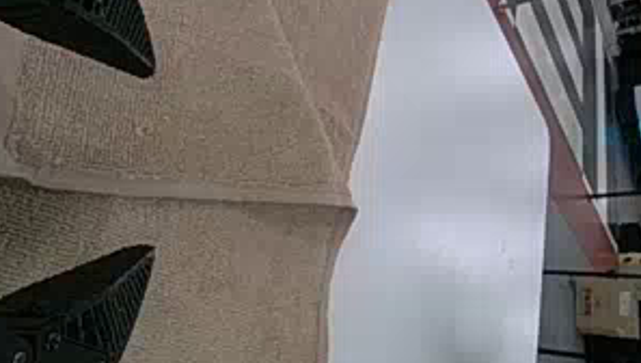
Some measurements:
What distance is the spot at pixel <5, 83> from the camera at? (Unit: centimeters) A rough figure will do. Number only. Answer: 18
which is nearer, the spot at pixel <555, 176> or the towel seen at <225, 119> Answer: towel seen at <225, 119>
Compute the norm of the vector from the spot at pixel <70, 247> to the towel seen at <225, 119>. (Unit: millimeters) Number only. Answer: 104
